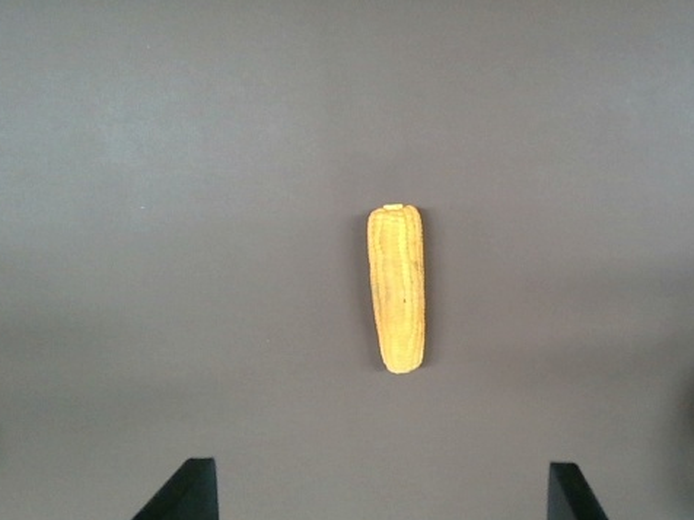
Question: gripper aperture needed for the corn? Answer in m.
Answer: About 0.046 metres across.

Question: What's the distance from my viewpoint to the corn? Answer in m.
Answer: About 0.494 metres from the camera.

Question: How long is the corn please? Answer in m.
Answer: That's around 0.156 metres.

